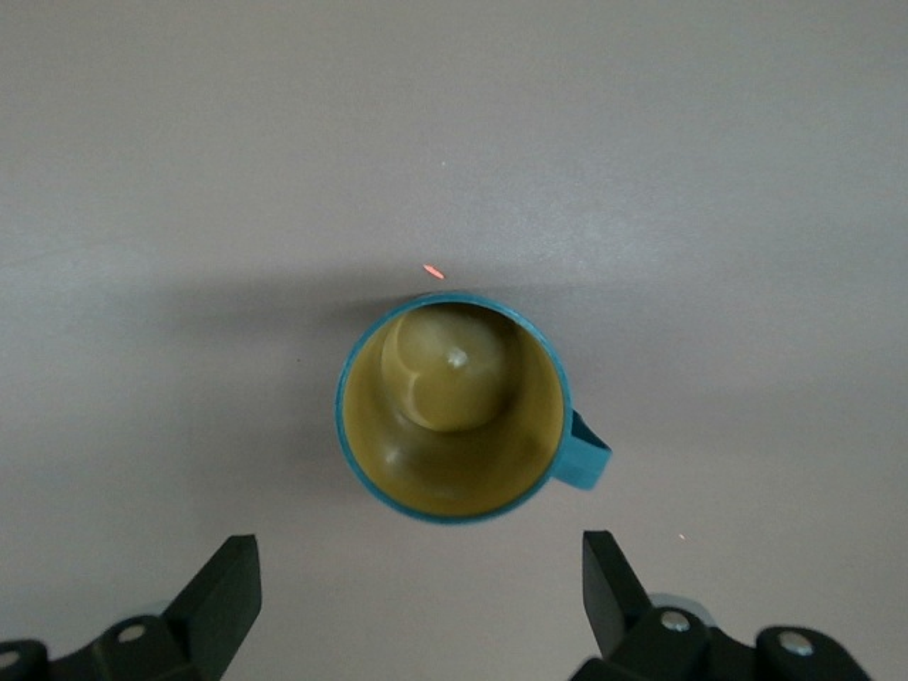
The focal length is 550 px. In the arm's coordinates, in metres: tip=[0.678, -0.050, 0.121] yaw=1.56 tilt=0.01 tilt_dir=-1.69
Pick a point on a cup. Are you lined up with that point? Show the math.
Cup: at (456, 417)
Spot straight below the gripper: (436, 431)
Gap right in the picture ≈ 0.011 m
Gap up in the picture ≈ 0.006 m
Picture right, in the arm's axes = (cos(yaw), sin(yaw)) = (cos(1.56), sin(1.56)) = (0.011, 1.000)
Picture up, in the arm's axes = (-sin(yaw), cos(yaw)) = (-1.000, 0.011)
Move = gap right × picture right + gap up × picture up = 0.011 × (0.011, 1.000) + 0.006 × (-1.000, 0.011) = (-0.006, 0.011) m
Goal = tip + move = (0.678, -0.050) + (-0.006, 0.011) = (0.672, -0.039) m
Distance to move = √((-0.006)² + 0.011²) = 0.013 m
Lined up (within 0.02 m)? 0.013 < 0.02, so yes
